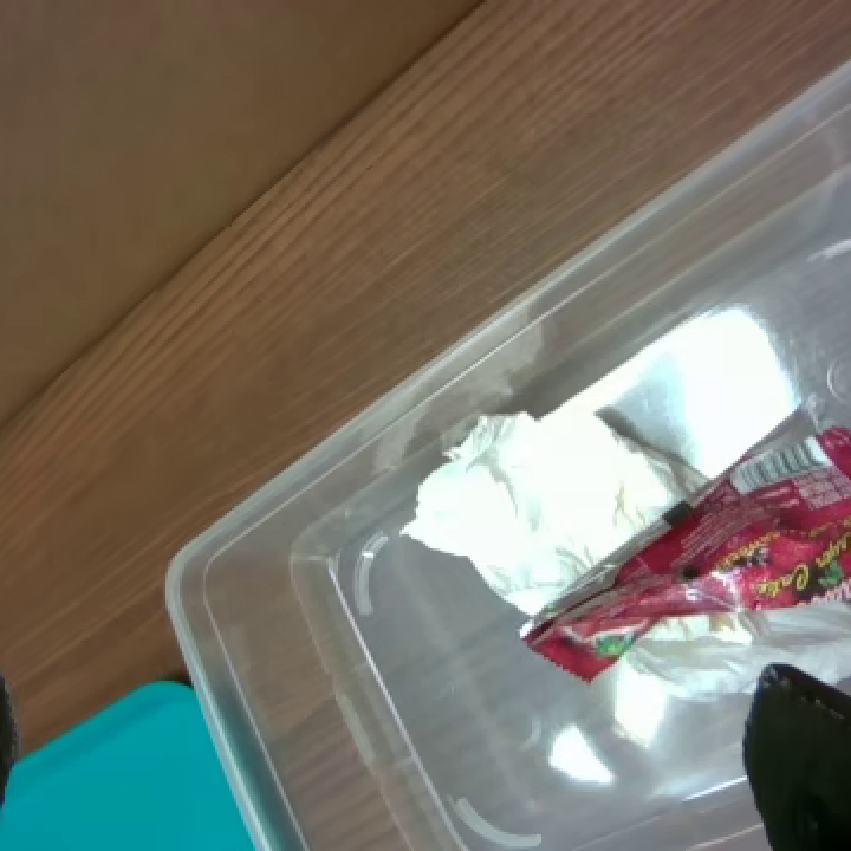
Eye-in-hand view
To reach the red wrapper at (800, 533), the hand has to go right.
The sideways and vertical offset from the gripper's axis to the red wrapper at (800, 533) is 0.137 m right and 0.064 m down.
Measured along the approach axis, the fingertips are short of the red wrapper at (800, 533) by 0.140 m.
